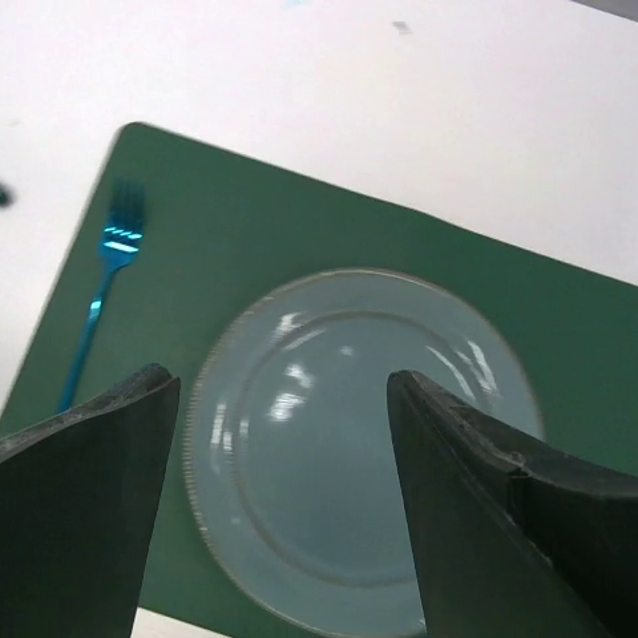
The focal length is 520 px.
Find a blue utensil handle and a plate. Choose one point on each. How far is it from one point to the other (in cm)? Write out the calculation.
Blue utensil handle: at (96, 306), depth ~ 34.3 cm
Plate: at (290, 464), depth ~ 32.7 cm
Offset across the image ~ 16.2 cm
Depth offset = 34.3 - 32.7 = 1.6 cm
Straight-line distance = sqrt(offset across the image**2 + depth offset**2) = sqrt(16.2**2 + 1.6**2) = 16.3 cm
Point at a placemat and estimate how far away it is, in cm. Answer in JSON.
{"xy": [613, 352], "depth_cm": 36.2}
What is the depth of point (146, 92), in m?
0.38
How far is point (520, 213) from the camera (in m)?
0.38
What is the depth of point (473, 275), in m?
0.36
